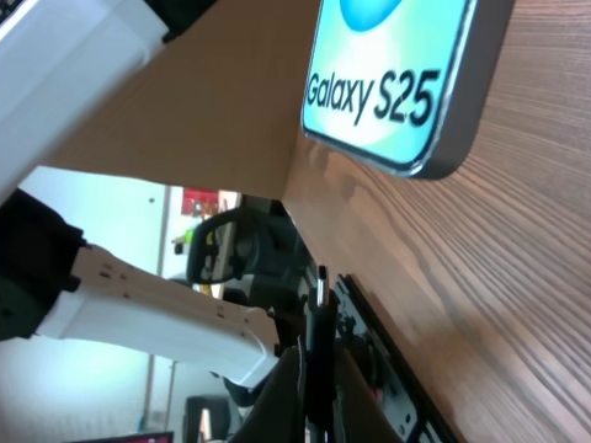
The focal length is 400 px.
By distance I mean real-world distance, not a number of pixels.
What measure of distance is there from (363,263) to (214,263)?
163.2cm

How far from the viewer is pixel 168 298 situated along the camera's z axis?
34.2 cm

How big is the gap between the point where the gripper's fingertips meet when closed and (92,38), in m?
0.198

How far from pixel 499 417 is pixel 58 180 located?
2377 mm

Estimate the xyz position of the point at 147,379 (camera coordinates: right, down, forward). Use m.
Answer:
(-1.079, 1.157, 2.974)

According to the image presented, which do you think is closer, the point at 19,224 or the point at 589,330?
the point at 589,330

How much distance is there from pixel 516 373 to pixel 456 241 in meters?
0.127

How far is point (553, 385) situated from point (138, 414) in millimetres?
3351

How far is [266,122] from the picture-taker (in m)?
0.834

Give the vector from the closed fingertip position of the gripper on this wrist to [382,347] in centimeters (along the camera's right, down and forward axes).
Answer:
(9.4, 10.9, 35.4)

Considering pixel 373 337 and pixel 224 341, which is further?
pixel 373 337

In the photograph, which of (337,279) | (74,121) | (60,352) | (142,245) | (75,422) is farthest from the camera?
(75,422)

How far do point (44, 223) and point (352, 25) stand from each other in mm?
303

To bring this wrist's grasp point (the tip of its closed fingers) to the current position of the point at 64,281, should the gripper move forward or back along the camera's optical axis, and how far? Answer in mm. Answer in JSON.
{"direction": "forward", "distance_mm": 192}

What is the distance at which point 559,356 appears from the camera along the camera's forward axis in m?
0.270

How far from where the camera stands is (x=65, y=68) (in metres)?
0.210

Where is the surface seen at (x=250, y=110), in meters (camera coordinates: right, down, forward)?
(-0.090, -0.226, 0.815)

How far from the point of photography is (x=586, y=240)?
0.846 feet

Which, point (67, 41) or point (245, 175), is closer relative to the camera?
point (67, 41)

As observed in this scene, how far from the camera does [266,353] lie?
1.214ft

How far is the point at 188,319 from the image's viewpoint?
34.0 cm

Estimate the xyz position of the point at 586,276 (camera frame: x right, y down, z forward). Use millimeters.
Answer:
(196, 37, 256)

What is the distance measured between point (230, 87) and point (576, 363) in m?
0.711

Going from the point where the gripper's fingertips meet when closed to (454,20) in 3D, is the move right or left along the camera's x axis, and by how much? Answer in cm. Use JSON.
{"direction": "right", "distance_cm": 1.7}

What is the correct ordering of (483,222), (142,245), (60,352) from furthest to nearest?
(60,352)
(142,245)
(483,222)

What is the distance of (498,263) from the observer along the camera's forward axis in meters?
0.328

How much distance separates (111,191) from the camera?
2.264 metres
